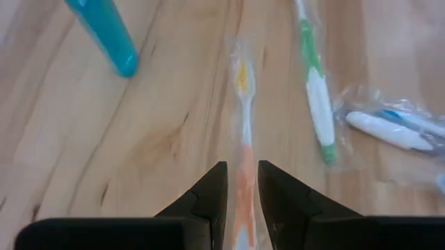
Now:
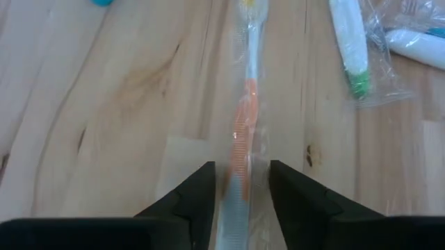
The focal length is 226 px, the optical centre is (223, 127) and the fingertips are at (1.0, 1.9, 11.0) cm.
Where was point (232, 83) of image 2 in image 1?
[232, 149]
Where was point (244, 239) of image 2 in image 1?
out of view
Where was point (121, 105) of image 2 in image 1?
[138, 165]
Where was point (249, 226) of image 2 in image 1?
out of view
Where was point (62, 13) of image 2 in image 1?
[91, 81]
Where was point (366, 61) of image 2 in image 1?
[333, 135]
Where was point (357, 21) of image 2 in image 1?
[326, 102]
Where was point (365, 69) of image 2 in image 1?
[332, 142]
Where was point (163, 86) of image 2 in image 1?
[174, 149]
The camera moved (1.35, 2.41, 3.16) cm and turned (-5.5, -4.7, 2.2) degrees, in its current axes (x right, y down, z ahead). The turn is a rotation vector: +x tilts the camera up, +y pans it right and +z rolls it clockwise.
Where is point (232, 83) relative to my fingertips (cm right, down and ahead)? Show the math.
Same point in image 1: (232, 149)
Lens distortion: small
With the camera's turn undone = (232, 149) rotated by (5.5, 4.7, -2.2) degrees = (251, 127)
Shift in y = 127 − 83 = 44 px
Pixels from centre = 127 − 127 = 0 px
Depth = (focal length × move down − pixels from centre × move ahead) ÷ shift = (226 × 2.41 − 0 × 3.16) ÷ 44 = (544.66 − 0) ÷ 44 = 544.66 ÷ 44 = 12.4 cm
Right of the camera = (x − centre x) × depth ÷ focal length = (232 − 223) × 12.4 ÷ 226 = 0.5 cm
Down from the camera = (y − centre y) × depth ÷ focal length = (83 − 127) × 12.4 ÷ 226 = -2.4 cm
Offset = (right, down, depth) − fingertips = (0.5, -2.4, 12.4) − (1.0, 1.9, 11.0) = (-0.5, -4.3, 1.4) cm
Between the fingers? no
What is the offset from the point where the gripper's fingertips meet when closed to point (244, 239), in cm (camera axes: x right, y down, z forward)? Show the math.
Same point in image 1: out of view, so can't triangulate
Depth ≈ 10.6 cm
Right of the camera = (x − centre x) × depth ÷ focal length = (244 − 223) × 10.6 ÷ 226 = 1.0 cm
Down from the camera = (y − centre y) × depth ÷ focal length = (239 − 127) × 10.6 ÷ 226 = 5.3 cm
Offset = (right, down, depth) − fingertips = (1.0, 5.3, 10.6) − (1.0, 1.9, 11.0) = (0.0, 3.4, -0.4) cm
Between the fingers? no
